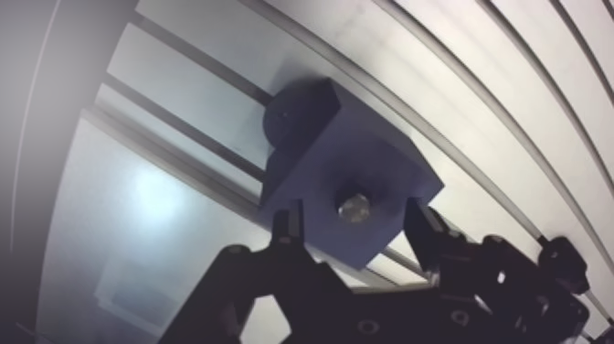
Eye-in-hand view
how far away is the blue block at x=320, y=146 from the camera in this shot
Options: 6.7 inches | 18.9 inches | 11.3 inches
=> 6.7 inches
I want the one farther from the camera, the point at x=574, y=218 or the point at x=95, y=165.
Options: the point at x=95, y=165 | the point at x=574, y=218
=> the point at x=574, y=218
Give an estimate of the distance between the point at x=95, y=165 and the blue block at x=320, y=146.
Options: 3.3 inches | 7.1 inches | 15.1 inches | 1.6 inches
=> 7.1 inches
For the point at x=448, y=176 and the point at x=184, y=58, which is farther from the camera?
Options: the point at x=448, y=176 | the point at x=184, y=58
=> the point at x=448, y=176
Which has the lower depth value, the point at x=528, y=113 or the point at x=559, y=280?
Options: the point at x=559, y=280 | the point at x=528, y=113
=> the point at x=528, y=113
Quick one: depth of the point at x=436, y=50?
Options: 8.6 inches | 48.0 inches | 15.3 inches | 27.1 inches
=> 8.6 inches
